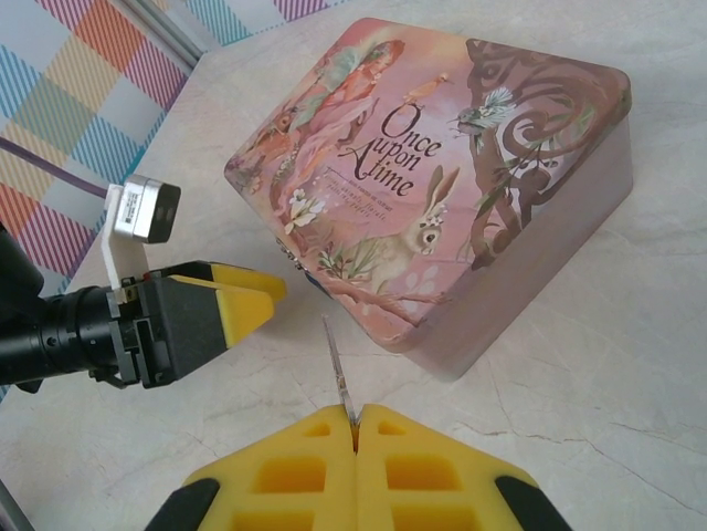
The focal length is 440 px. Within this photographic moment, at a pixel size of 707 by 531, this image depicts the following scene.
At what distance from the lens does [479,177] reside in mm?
224

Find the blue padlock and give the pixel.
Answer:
(315, 283)

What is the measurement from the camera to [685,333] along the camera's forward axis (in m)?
0.218

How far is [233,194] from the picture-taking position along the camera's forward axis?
0.511 meters

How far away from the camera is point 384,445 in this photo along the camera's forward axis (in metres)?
0.073

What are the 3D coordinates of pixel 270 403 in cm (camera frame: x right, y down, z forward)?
(-6.2, 10.8, 34.3)

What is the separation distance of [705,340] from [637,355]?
30mm

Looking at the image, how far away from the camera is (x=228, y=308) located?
0.827 feet

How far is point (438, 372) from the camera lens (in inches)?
10.24

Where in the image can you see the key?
(340, 376)

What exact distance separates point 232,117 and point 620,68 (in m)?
0.467

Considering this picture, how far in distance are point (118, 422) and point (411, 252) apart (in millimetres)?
378

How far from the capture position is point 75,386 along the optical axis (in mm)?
514

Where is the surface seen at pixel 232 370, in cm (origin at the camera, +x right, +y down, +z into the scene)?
(-10.2, 9.1, 38.2)

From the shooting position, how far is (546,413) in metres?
0.236

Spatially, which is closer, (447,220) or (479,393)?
(447,220)

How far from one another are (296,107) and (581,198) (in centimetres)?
22.7

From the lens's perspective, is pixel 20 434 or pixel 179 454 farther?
pixel 20 434

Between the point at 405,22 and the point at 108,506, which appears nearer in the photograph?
the point at 108,506
